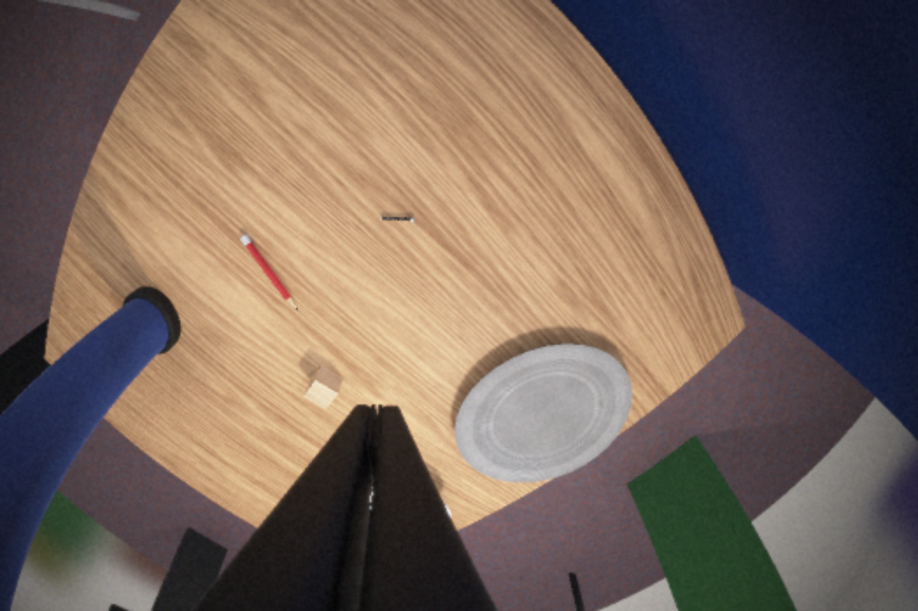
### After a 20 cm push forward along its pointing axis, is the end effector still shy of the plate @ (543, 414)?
yes

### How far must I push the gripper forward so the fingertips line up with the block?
24.7 cm

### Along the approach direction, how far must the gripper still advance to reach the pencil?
27.1 cm

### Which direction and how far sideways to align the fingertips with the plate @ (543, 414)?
right: 17.4 cm

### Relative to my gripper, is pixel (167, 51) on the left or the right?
left

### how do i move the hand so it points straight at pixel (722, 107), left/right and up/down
right: 29.1 cm, then up: 14.0 cm

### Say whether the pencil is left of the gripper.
yes

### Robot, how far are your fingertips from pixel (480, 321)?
30.7 cm

